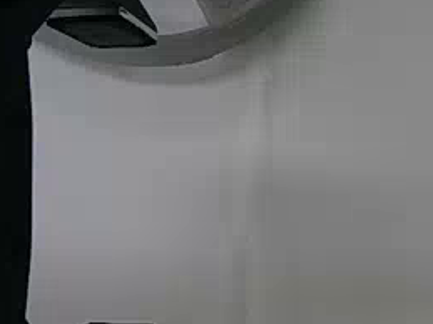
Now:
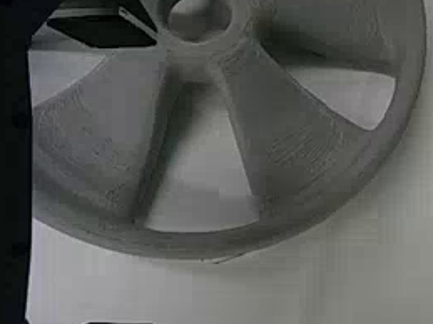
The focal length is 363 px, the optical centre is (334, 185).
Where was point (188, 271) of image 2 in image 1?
[168, 85]
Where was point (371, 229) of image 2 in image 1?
[303, 38]
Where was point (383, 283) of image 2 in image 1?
[319, 76]
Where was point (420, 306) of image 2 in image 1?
[349, 90]
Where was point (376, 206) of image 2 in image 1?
[304, 20]
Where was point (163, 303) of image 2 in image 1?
[154, 111]
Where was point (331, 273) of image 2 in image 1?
[279, 73]
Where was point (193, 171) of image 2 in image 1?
[151, 4]
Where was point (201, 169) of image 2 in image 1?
[157, 2]
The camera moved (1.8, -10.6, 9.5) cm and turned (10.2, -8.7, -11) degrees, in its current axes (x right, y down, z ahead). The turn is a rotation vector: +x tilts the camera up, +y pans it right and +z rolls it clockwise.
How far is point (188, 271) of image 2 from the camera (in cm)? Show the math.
Same point in image 1: (168, 85)
Lens distortion: small
Without the rotation = (168, 85) rotated by (-10.2, 8.7, 11) degrees = (249, 133)
Shift in y = 133 − 271 = -138 px
Pixels from centre = 133 − 185 = -52 px
Depth = (focal length × move down − pixels from centre × move ahead) ÷ shift = (363 × (-10.6) − (-52) × 9.5) ÷ (-138) = (-3847.8 − (-494)) ÷ (-138) = -3353.8 ÷ (-138) = 24.3 cm
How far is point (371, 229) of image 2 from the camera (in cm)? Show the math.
Same point in image 1: (303, 38)
Lens distortion: small
Without the rotation = (303, 38) rotated by (-10.2, 8.7, 11) degrees = (379, 110)
Shift in y = 110 − 229 = -119 px
Pixels from centre = 110 − 185 = -75 px
Depth = (focal length × move down − pixels from centre × move ahead) ÷ shift = (363 × (-10.6) − (-75) × 9.5) ÷ (-119) = (-3847.8 − (-712.5)) ÷ (-119) = -3135.3 ÷ (-119) = 26.3 cm
